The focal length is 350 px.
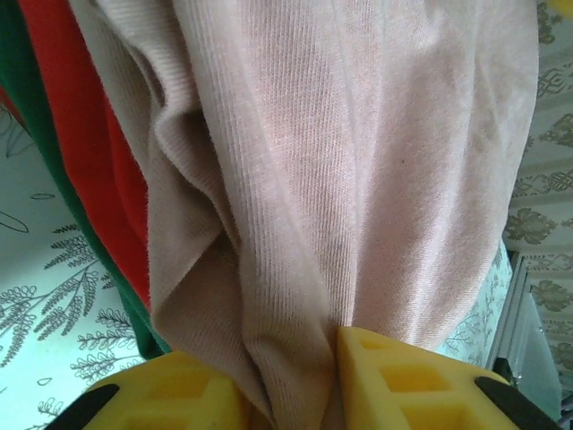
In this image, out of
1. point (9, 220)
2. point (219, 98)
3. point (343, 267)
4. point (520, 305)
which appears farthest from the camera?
point (520, 305)

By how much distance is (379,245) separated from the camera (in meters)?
0.14

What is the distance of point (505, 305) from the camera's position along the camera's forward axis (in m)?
0.49

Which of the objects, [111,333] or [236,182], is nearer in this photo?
[236,182]

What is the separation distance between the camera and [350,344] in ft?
0.26

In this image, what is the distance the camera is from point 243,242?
64 mm

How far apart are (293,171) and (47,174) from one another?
11.0 centimetres

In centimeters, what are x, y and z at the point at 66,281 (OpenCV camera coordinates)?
(-8.6, 2.5, 13.3)

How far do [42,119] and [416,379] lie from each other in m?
0.13

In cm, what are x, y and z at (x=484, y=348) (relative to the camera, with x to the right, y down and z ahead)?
(23.6, 16.0, 41.7)

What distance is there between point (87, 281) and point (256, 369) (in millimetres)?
104

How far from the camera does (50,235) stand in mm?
131

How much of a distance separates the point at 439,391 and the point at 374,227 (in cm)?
8.0

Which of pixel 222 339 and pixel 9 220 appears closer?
pixel 222 339

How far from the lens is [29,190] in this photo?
12.8 centimetres

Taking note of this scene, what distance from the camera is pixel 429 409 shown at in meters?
0.06

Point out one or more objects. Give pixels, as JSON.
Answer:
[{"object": "pink t-shirt", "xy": [358, 161]}]

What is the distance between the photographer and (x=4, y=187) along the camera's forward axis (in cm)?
12.4
